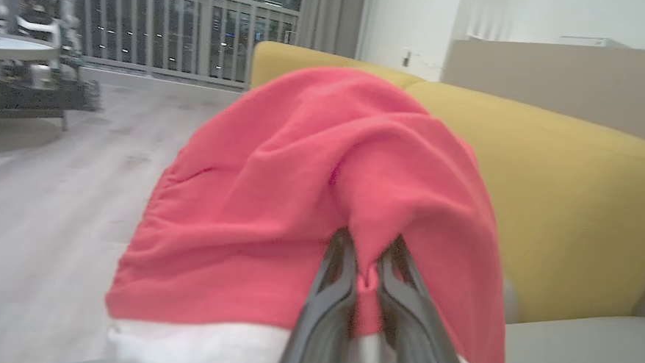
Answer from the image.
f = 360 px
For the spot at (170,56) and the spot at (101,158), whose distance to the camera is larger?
The spot at (170,56)

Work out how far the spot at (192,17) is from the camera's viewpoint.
367 centimeters

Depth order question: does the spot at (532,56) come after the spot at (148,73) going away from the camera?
No

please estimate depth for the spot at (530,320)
73 centimeters

